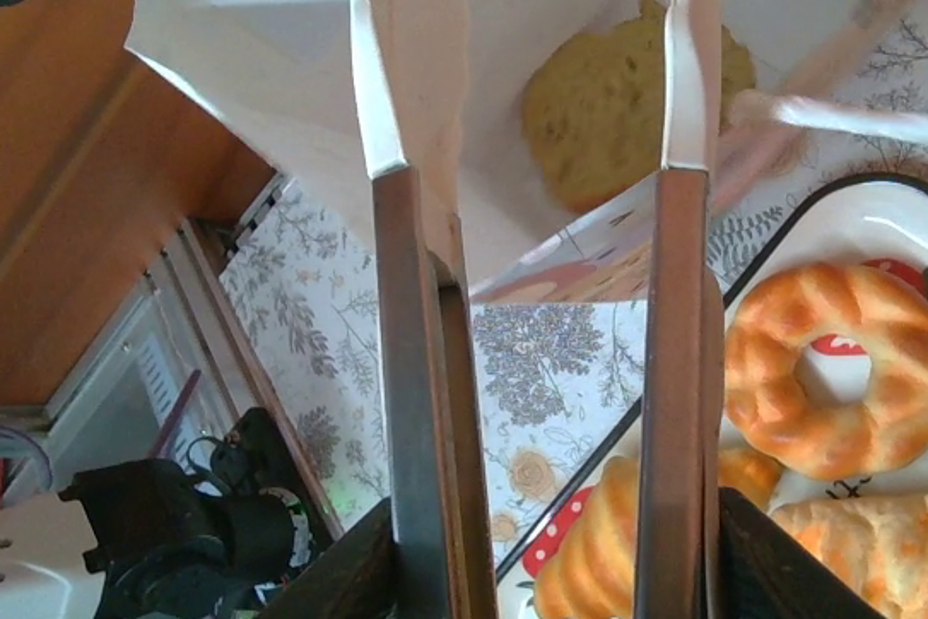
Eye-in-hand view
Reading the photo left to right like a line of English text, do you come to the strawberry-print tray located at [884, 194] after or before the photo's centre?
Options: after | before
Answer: after
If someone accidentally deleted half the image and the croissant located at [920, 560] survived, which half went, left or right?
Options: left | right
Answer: left
